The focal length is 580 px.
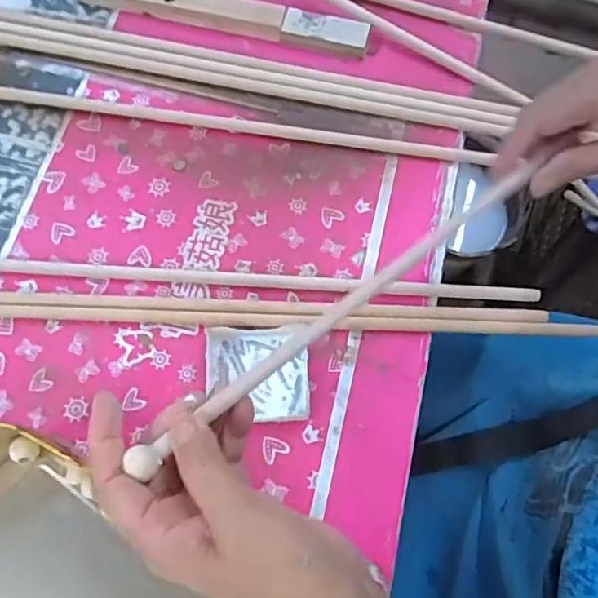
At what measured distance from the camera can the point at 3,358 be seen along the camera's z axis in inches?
17.87

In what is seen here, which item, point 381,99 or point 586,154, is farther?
point 381,99

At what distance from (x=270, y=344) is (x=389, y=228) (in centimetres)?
14.4

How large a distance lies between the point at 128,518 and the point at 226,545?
48 mm

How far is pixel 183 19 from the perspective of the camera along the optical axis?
578mm

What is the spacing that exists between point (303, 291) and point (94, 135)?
243 millimetres

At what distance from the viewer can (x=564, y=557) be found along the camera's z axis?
0.347 meters

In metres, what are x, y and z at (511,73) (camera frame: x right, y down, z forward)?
(0.386, -0.406, 1.070)

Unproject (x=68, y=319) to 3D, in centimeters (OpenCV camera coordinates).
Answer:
(-18.1, 1.7, 46.3)

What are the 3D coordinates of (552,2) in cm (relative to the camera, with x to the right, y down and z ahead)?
(58.3, -67.7, 135.6)

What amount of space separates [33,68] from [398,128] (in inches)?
13.55

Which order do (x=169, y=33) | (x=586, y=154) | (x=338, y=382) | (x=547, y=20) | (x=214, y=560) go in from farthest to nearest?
(x=547, y=20)
(x=169, y=33)
(x=338, y=382)
(x=586, y=154)
(x=214, y=560)

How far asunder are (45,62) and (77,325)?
268 millimetres

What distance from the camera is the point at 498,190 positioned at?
0.398 meters

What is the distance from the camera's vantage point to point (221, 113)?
1.757 ft

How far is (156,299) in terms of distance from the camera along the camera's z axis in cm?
46.8

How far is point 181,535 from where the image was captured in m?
0.268

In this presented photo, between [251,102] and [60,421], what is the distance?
1.051 ft

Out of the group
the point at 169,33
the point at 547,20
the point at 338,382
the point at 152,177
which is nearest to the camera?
the point at 338,382

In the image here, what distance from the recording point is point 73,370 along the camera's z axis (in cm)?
45.0

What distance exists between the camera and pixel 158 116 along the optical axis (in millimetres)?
540

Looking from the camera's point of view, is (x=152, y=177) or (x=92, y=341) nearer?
(x=92, y=341)

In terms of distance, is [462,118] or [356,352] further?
[462,118]
